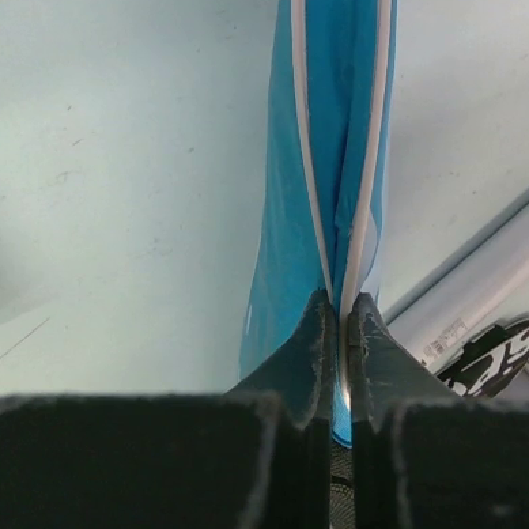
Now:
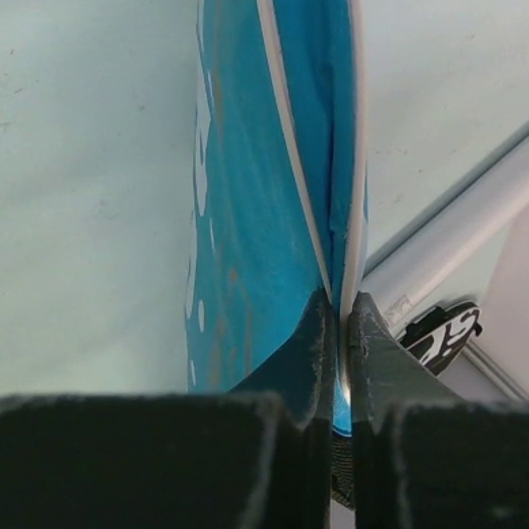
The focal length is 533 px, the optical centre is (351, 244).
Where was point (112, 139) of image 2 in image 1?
[163, 180]
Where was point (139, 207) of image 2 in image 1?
[191, 242]
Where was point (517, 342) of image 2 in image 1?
out of view
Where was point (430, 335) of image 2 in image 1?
[488, 354]
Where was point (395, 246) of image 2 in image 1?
[449, 268]
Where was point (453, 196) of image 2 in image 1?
[509, 215]
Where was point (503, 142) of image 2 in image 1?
out of view
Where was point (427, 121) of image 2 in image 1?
[479, 143]
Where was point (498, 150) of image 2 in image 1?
out of view
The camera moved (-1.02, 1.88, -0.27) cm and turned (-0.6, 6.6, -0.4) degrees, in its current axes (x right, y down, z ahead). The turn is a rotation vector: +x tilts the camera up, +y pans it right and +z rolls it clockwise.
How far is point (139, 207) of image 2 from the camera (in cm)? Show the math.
In image 1: (191, 242)
Lens distortion: small
Corrected for the turn = (191, 242) rotated by (0.6, -6.6, 0.4) degrees = (121, 235)
Parallax in y = 235 - 207 = 28 px
Pixels from centre = 235 - 244 = -9 px
Depth = (focal length * move down - pixels from centre * move ahead) / parallax = (533 * 1.88 - (-9) * (-0.27)) / 28 = (1002.04 - 2.43) / 28 = 999.61 / 28 = 35.7 cm
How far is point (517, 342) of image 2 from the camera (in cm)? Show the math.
In image 1: out of view, so can't triangulate
Estimated depth: about 101.9 cm
